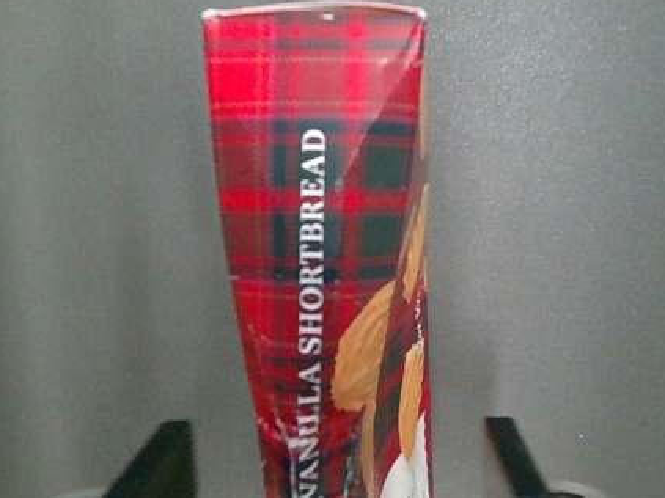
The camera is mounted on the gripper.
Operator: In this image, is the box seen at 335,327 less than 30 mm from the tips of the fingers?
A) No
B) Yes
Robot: A)
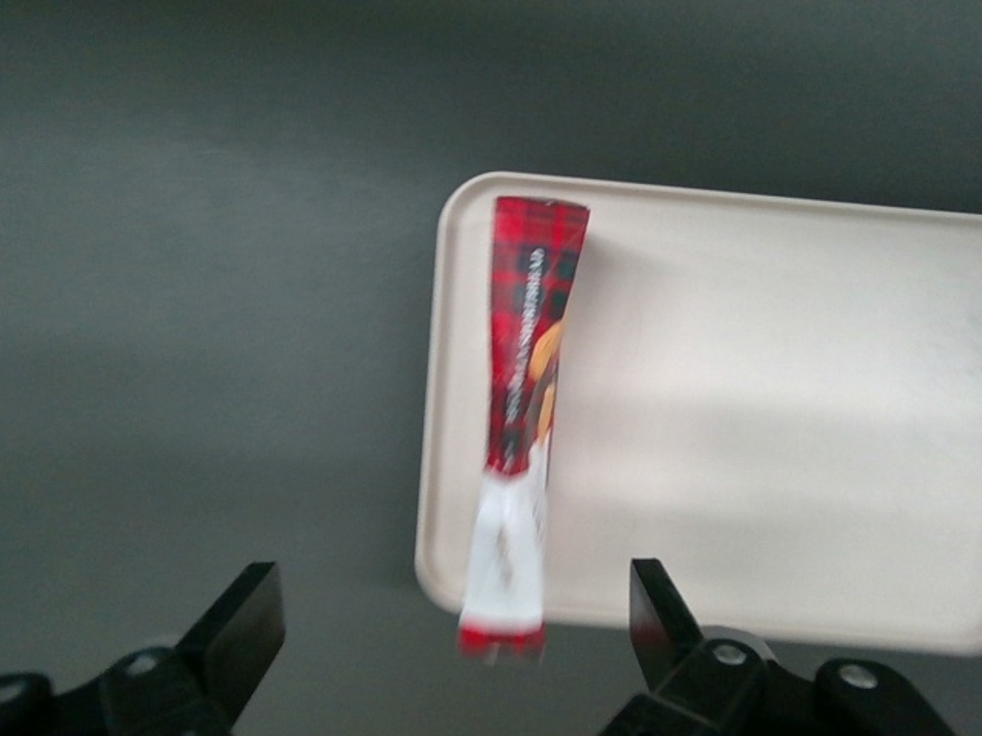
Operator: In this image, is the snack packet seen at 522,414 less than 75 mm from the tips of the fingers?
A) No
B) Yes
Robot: A)
